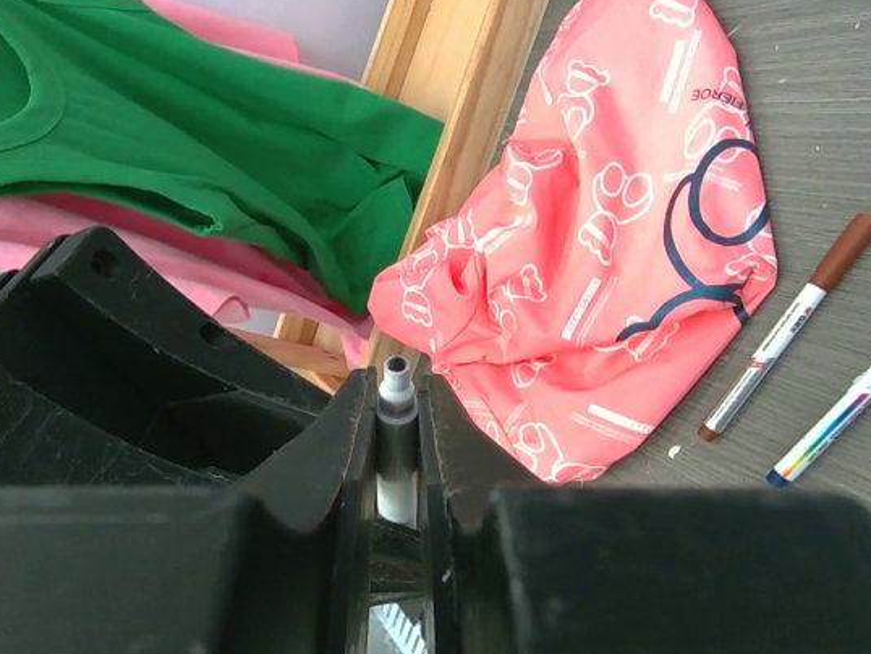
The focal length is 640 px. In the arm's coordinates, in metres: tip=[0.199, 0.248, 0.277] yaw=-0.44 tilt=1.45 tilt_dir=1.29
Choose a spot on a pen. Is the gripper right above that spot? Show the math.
Pen: pixel (863, 227)
Going straight down, the gripper lands at: (868, 511)
Gap right in the picture ≈ 0.042 m
Gap up in the picture ≈ 0.128 m
Picture right, in the arm's axes = (cos(yaw), sin(yaw)) = (cos(-0.44), sin(-0.44)) = (0.905, -0.426)
Picture up, in the arm's axes = (-sin(yaw), cos(yaw)) = (0.426, 0.905)
Move = gap right × picture right + gap up × picture up = 0.042 × (0.905, -0.426) + 0.128 × (0.426, 0.905) = (0.093, 0.098) m
New position = tip + move = (0.199, 0.248) + (0.093, 0.098) = (0.292, 0.346) m
Length of the move = √(0.093² + 0.098²) = 0.135 m
Lined up (within 0.02 m)? 0.135 ≥ 0.02, so no
